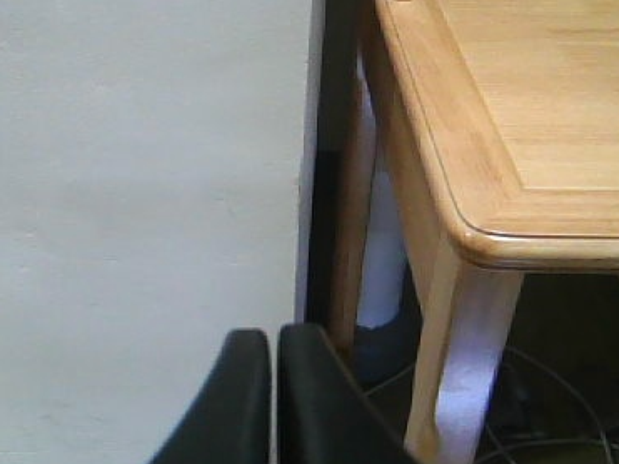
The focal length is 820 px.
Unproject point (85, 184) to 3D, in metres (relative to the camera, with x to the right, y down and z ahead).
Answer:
(-0.210, -0.044, 0.766)

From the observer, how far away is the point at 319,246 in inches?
46.29

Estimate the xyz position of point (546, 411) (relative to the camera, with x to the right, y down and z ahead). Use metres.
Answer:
(0.369, 0.279, 1.340)

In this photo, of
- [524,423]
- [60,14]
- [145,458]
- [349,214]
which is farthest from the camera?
[524,423]

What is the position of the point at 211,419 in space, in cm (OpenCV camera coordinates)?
(-1.1, 2.0, 9.1)

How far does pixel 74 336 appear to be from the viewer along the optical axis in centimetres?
89.2

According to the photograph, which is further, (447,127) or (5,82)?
(5,82)

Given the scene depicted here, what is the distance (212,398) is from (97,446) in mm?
980

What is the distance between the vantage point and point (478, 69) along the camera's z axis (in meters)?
0.585

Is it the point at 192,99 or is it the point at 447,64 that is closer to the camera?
the point at 447,64

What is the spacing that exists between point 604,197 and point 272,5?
320 mm

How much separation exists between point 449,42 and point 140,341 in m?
0.482

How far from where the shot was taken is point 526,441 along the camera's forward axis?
4.235 feet

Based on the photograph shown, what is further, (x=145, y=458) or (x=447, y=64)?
(x=145, y=458)

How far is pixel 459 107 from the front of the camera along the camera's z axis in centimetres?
54.3

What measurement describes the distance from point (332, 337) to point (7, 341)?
1.753 ft

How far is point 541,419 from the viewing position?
4.345 feet

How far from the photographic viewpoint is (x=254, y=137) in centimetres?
74.5

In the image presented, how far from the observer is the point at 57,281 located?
840 millimetres

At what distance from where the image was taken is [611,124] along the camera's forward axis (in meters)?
0.533

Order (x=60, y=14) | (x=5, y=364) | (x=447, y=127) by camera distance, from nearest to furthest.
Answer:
(x=447, y=127), (x=60, y=14), (x=5, y=364)

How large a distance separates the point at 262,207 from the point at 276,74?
0.147m

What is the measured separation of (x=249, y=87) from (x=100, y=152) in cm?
15.2
